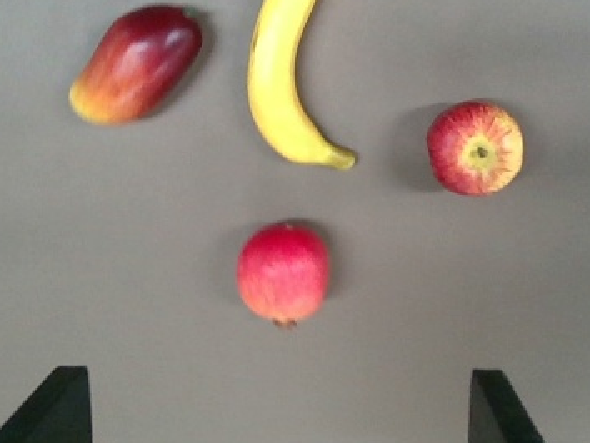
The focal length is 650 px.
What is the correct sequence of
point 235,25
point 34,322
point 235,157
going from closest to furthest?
point 235,25, point 235,157, point 34,322

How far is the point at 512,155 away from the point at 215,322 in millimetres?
305

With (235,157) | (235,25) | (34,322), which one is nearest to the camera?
(235,25)

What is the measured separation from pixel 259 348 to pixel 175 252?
0.388 feet

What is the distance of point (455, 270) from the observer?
1.866ft

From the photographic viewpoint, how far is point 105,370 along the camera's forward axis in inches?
24.99

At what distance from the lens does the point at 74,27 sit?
1.763 feet

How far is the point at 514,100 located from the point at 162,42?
0.286 metres

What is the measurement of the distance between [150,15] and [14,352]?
356mm

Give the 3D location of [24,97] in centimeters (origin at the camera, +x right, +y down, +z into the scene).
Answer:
(-23.5, -10.8, 56.0)

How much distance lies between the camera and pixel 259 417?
633mm

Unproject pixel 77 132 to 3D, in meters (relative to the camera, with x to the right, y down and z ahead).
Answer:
(-0.190, -0.078, 0.566)

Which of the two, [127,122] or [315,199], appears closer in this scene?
[127,122]

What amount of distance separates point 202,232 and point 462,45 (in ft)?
0.904

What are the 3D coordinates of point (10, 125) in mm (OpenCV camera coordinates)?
(-249, -85, 569)

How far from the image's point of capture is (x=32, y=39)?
54.4 centimetres

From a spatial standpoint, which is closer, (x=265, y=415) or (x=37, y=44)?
(x=37, y=44)

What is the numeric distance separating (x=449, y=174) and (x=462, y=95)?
8.3 centimetres

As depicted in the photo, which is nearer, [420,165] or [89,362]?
[420,165]

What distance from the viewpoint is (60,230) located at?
59.6 centimetres

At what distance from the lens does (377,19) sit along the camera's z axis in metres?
0.511

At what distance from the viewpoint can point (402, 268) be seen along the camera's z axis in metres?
0.574

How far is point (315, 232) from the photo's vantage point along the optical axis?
1.876 ft
